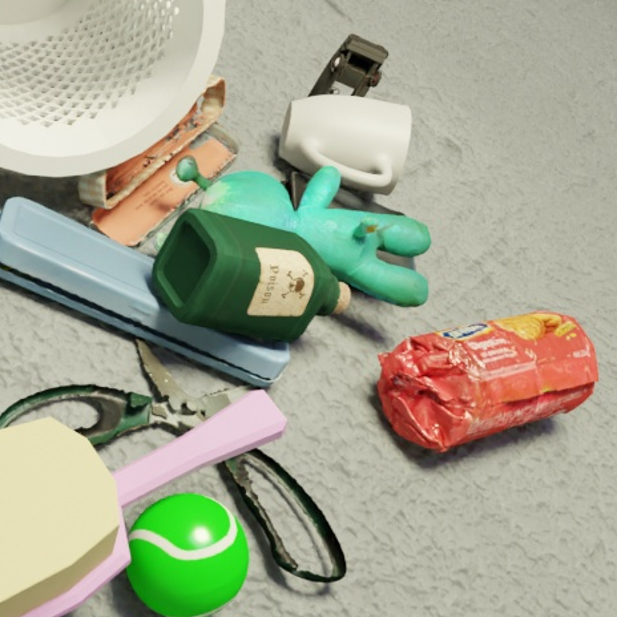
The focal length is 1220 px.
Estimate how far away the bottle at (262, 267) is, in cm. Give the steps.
Edges: (156, 257), (346, 305)
Actual span ≈ 12.4 cm
Span in the image = √((346 - 156)² + (305 - 257)²) = 196 px
Distance = focal length · actual span / span in the image = 1220 · 12.4 / 196 = 77.2 cm
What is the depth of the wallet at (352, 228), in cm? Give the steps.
Edges: (297, 203), (428, 287)
Actual span ≈ 11.7 cm
Span in the image = √((428 - 297)² + (287 - 203)²) = 156 px
Distance = focal length · actual span / span in the image = 1220 · 11.7 / 156 = 91.5 cm
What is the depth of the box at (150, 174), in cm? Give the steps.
Edges: (80, 199), (225, 89)
Actual span ≈ 13.0 cm
Span in the image = √((225 - 80)² + (199 - 89)²) = 182 px
Distance = focal length · actual span / span in the image = 1220 · 13.0 / 182 = 87.1 cm
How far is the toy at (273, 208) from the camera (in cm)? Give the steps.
Edges: (176, 161), (428, 287)
Actual span ≈ 19.3 cm
Span in the image = √((428 - 176)² + (287 - 161)²) = 282 px
Distance = focal length · actual span / span in the image = 1220 · 19.3 / 282 = 83.5 cm
